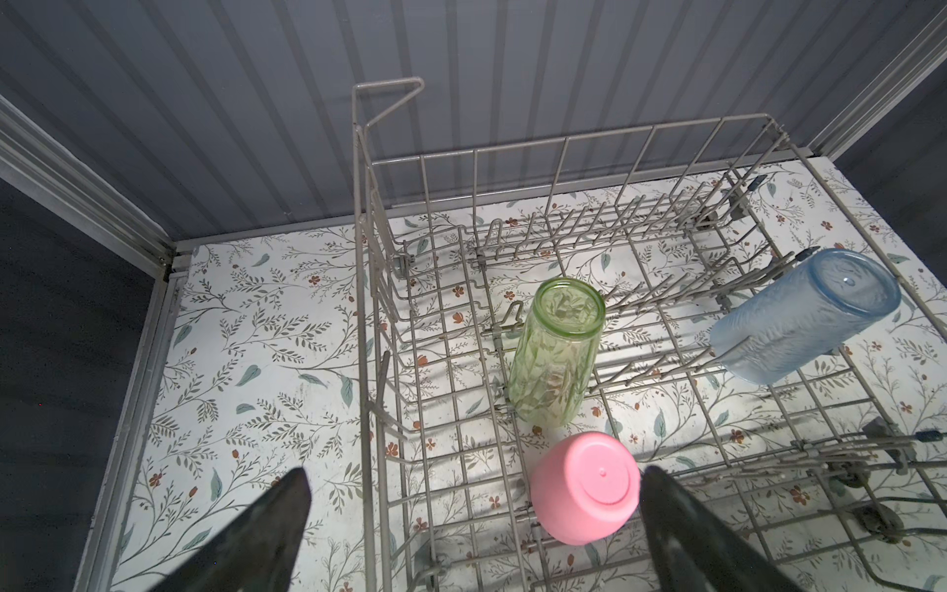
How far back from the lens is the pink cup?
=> 0.25 meters
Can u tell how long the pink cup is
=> 0.10 meters
